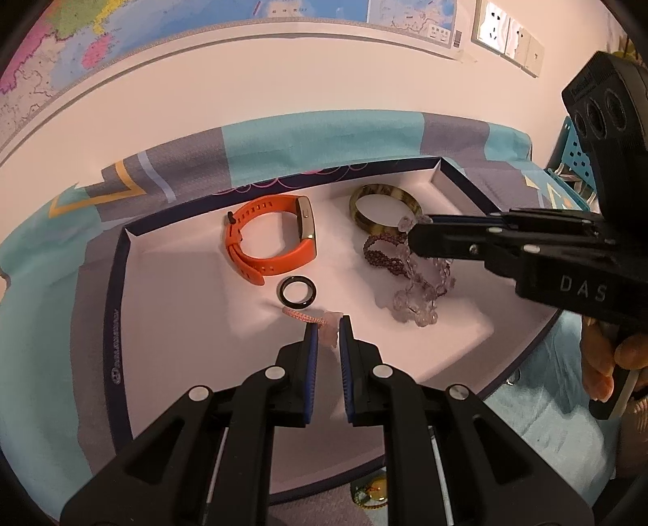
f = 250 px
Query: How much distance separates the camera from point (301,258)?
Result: Roughly 0.155 m.
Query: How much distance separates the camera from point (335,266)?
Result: Roughly 0.165 m.
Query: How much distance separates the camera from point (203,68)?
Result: Roughly 0.159 m.
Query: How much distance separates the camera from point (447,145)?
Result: Roughly 0.316 m.
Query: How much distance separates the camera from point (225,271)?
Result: Roughly 0.157 m.
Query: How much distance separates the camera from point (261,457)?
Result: Roughly 0.044 m.
